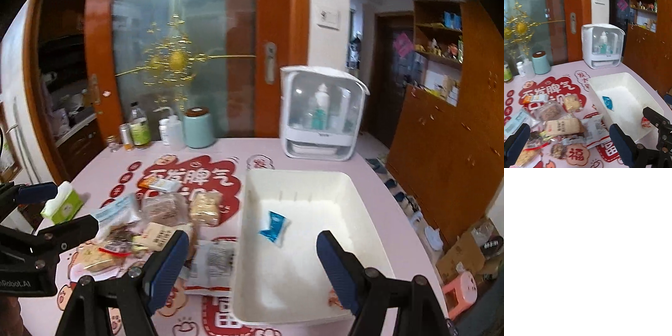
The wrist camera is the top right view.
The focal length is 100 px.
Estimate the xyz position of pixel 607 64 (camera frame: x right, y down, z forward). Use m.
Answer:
(0.139, -0.140, 0.708)

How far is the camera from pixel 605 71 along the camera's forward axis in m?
0.691

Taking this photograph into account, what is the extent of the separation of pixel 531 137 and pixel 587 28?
62.3 centimetres

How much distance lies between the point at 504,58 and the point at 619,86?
78.9 centimetres

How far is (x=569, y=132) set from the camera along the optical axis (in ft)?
0.984

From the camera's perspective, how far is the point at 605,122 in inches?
14.06

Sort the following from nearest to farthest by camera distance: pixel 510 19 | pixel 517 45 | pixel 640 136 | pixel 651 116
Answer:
pixel 651 116 < pixel 640 136 < pixel 510 19 < pixel 517 45

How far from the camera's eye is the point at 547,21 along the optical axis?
0.548 metres

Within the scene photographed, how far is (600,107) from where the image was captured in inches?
14.69

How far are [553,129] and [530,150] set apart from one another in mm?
109

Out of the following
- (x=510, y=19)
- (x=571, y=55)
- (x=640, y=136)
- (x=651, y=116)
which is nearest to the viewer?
(x=651, y=116)

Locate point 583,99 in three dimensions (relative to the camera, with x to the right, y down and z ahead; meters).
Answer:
(-0.018, 0.074, 0.468)

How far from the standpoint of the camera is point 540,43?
0.620 m

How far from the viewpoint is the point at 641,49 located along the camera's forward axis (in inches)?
70.83

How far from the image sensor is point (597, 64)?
68.0cm

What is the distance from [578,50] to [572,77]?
0.274 m

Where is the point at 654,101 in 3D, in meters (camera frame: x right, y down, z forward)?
(0.302, 0.064, 0.376)

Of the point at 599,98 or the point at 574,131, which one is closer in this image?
the point at 574,131

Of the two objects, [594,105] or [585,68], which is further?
[585,68]

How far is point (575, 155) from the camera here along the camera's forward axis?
0.875 feet

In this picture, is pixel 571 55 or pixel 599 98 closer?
pixel 599 98

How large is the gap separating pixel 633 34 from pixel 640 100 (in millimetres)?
1966

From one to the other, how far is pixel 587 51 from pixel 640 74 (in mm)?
1796
